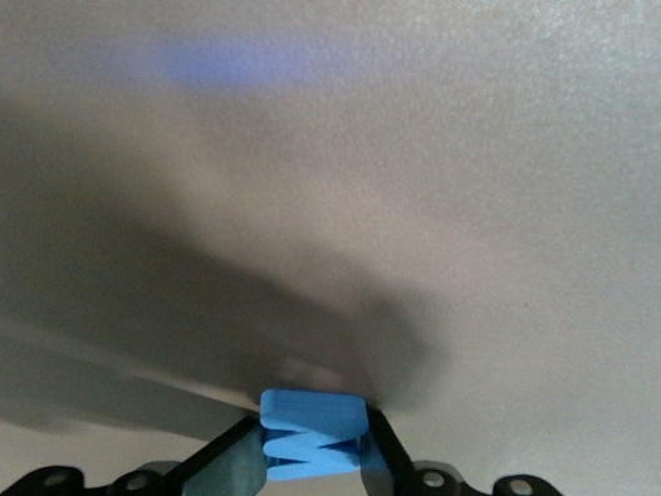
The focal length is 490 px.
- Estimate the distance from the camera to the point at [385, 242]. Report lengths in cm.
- About 10.7 centimeters.
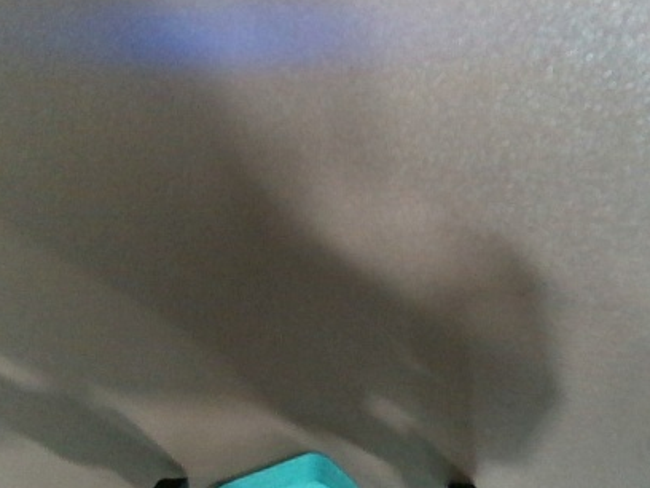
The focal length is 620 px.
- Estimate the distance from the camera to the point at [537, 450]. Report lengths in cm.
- About 13.1 centimeters.
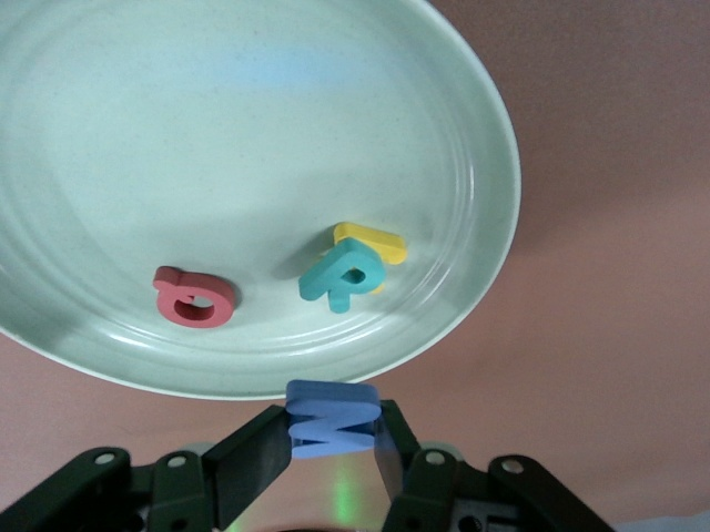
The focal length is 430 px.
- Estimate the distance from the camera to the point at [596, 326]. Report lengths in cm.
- About 26.2 centimeters.
